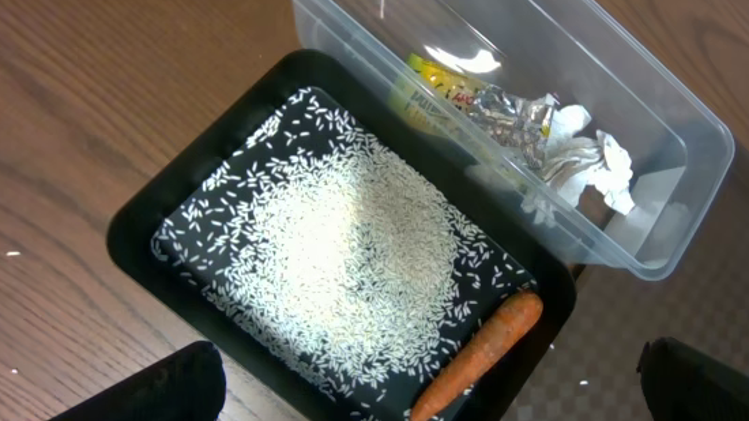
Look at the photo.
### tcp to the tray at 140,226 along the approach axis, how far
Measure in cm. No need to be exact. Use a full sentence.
Only counting the approach direction, the tray at 140,226 is forward of the fingertip plane by 18 centimeters.

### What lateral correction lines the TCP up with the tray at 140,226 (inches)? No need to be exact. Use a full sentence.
The side-to-side move that centers the gripper on the tray at 140,226 is 7 inches to the left.

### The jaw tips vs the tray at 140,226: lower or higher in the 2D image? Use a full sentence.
In the 2D image, the jaw tips appear lower than the tray at 140,226.

